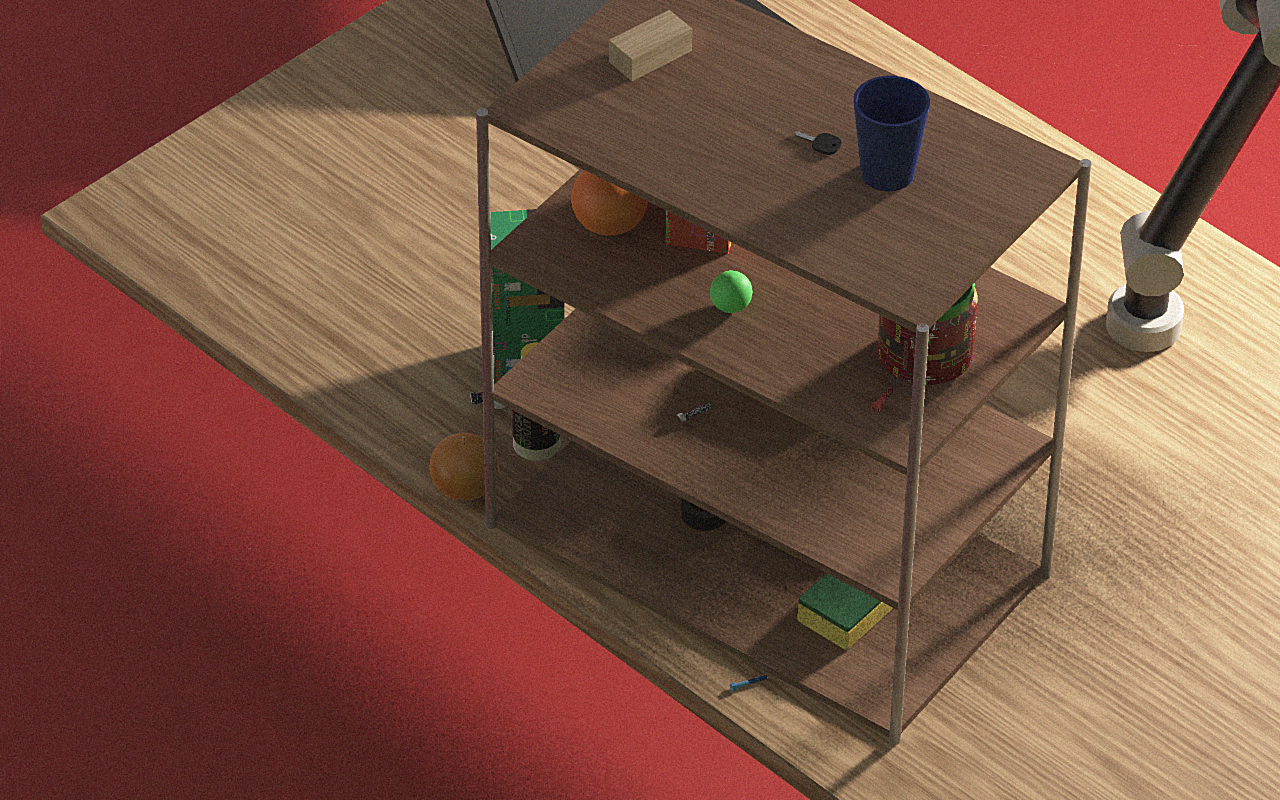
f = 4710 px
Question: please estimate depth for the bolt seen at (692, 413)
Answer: ~4.60 metres.

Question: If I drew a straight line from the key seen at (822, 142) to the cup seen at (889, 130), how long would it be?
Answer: ~0.12 metres.

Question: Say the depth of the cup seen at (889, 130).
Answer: ~4.24 metres.

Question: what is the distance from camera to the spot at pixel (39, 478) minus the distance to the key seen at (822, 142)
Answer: ~1.42 metres.

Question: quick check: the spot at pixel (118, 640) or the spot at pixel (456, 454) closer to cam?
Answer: The spot at pixel (456, 454).

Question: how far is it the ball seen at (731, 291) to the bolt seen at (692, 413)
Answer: ~0.21 metres.

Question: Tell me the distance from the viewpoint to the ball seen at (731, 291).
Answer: ~4.42 metres.

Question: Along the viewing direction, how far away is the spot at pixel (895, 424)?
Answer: ~4.34 metres.

